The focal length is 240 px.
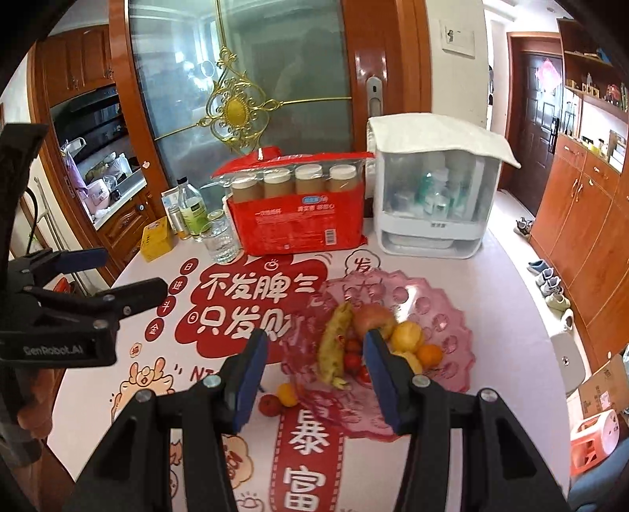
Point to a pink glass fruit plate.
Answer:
[445,311]

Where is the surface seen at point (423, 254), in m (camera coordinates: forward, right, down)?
(0.514, 0.250, -0.006)

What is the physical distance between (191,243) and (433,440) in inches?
29.50

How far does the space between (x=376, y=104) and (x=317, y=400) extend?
0.607 metres

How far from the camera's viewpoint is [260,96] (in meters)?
0.507

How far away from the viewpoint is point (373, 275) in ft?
1.334

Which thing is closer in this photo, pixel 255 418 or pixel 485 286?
pixel 255 418

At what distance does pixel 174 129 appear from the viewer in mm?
568

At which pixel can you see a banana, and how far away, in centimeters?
(334, 347), 32.3 centimeters

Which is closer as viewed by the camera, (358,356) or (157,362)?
(358,356)

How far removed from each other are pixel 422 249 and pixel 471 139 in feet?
0.891

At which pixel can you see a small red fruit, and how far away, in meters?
[270, 404], 0.288 meters

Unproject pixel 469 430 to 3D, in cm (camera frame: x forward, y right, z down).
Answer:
(4.8, 4.8, 5.2)

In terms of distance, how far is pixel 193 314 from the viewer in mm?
461

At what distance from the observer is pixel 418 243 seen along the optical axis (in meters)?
0.504

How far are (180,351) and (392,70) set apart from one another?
2.470 ft

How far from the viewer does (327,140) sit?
1.890ft

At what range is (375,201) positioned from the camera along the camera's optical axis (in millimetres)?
497

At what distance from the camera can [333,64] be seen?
443 millimetres

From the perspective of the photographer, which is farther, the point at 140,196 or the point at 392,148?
the point at 140,196
